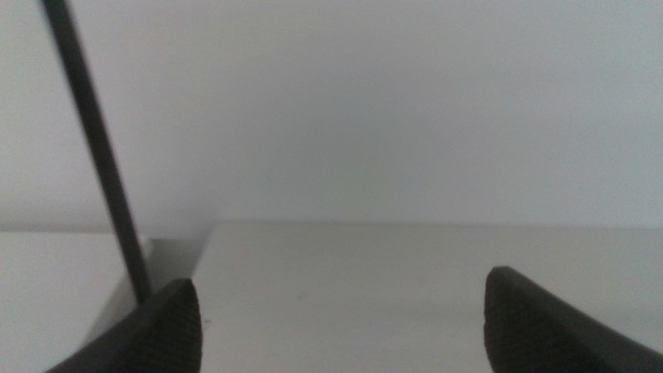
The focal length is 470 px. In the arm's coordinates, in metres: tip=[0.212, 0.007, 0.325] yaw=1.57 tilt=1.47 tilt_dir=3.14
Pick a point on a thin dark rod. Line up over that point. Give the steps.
Thin dark rod: pixel (99, 155)
Going straight down, the gripper lands: below the image
Error right in the image ≈ -0.223 m
Error up in the image ≈ 0.326 m
Image right, in the arm's axes = (cos(yaw), sin(yaw)) = (cos(1.57), sin(1.57)) = (0.001, 1.000)
Image up, in the arm's axes = (-sin(yaw), cos(yaw)) = (-1.000, 0.001)
Move = error right × image right + error up × image up = -0.223 × (0.001, 1.000) + 0.326 × (-1.000, 0.001) = (-0.326, -0.223) m
New position = tip + move = (0.212, 0.007) + (-0.326, -0.223) = (-0.114, -0.216) m
Length of the move = √((-0.326)² + (-0.223)²) = 0.395 m
Lined up to begin with (within 0.02 m)? 0.395 ≥ 0.02, so no
